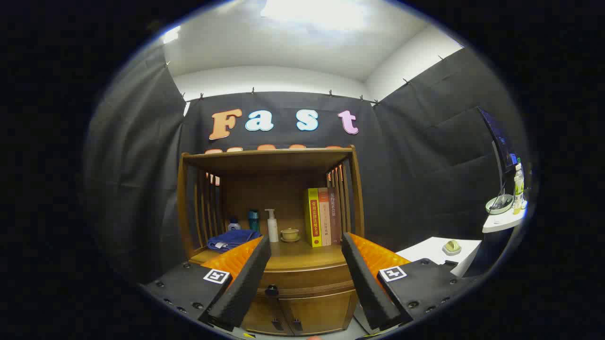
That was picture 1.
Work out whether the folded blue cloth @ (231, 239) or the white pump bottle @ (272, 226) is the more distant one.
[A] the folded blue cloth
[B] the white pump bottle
B
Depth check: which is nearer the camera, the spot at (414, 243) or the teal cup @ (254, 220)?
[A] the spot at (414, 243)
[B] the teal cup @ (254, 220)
B
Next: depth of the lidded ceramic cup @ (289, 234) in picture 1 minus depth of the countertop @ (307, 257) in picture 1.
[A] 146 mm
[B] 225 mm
B
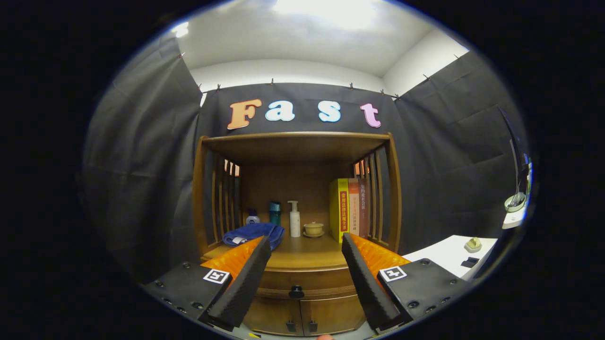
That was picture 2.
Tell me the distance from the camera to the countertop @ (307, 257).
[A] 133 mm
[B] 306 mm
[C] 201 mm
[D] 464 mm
D
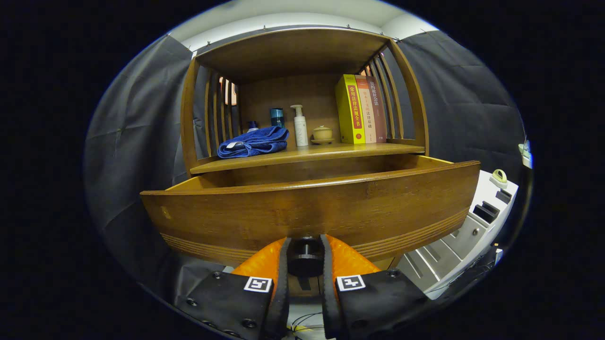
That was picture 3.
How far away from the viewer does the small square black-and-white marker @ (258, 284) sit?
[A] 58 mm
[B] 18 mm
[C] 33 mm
A
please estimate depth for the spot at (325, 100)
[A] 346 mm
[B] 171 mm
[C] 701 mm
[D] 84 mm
C
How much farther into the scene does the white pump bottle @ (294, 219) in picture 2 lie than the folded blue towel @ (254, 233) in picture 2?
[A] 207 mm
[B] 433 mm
A
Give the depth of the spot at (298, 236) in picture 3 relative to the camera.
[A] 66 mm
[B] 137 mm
B
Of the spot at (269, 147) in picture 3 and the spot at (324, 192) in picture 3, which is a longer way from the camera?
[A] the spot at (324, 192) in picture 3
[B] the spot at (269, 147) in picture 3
B
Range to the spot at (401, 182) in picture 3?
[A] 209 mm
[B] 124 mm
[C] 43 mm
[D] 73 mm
B
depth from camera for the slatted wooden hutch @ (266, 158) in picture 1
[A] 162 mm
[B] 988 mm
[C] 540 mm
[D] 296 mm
C
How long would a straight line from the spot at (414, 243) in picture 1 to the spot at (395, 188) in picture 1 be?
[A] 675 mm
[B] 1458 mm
A
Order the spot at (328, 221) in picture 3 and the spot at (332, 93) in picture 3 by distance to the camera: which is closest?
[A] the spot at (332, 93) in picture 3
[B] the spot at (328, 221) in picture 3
B
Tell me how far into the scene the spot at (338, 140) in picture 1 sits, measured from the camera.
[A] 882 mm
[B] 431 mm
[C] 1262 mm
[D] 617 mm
C
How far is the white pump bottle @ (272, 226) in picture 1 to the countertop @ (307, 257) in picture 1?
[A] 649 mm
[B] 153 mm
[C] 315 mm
C
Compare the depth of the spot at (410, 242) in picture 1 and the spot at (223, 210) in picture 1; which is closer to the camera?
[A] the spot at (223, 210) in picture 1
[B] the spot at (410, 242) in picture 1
A
